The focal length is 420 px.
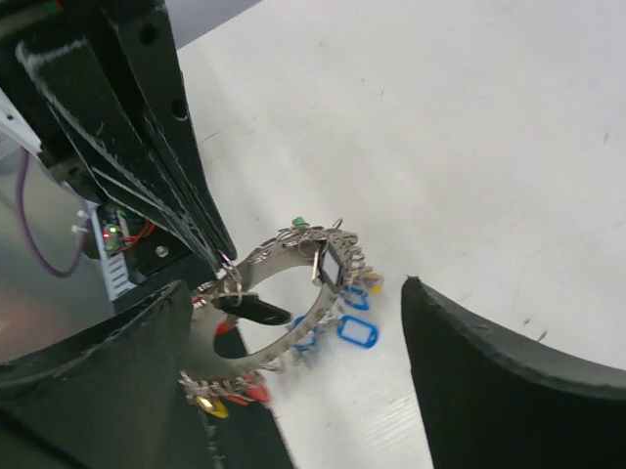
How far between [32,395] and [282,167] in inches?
17.85

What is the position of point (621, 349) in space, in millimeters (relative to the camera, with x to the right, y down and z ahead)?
(237, 88, 329)

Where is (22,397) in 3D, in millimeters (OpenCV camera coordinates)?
(-41, 23, 57)

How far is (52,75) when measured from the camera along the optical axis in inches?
5.51

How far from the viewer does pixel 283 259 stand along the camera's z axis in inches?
9.38

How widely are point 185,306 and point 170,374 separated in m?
0.02

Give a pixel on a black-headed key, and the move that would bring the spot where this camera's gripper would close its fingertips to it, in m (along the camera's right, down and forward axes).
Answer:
[254,310], offset (-0.026, 0.023, 0.083)

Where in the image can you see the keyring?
[281,256]

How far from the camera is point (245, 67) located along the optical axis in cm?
59.8

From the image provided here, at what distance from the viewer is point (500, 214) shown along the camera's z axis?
408mm

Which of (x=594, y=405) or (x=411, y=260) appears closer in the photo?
(x=594, y=405)

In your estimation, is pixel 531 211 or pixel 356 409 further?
pixel 531 211

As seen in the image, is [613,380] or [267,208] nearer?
[613,380]

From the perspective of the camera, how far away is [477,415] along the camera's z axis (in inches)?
3.41

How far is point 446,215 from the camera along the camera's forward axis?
42.2 centimetres

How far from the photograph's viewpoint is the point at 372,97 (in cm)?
51.6

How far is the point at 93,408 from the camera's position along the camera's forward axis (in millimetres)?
77

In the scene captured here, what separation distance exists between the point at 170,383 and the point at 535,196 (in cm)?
39.0
